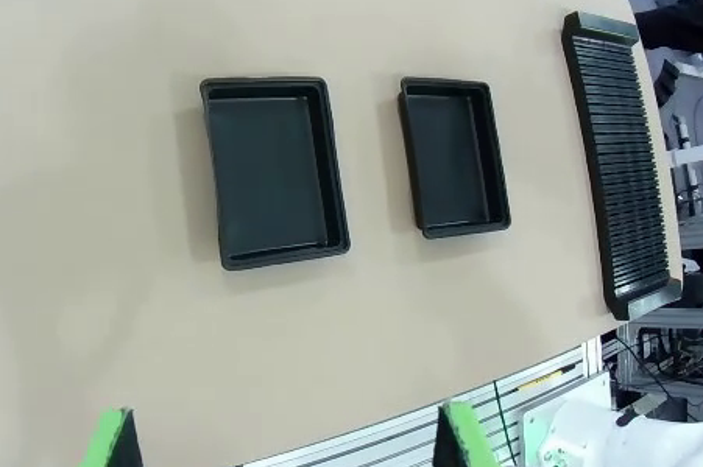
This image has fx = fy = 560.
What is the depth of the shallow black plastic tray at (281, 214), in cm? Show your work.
Physical span ≈ 12.6 cm
Opposite edges: (216, 175), (335, 162)
Apparent span = sqrt((335 - 216)^2 + (175 - 162)^2) = 120 px
Depth = focal length * physical span / apparent span = 560 * 12.6 / 120 = 58.8 cm
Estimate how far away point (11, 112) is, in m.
0.491
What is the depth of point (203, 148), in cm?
56.1
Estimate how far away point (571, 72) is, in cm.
76.7
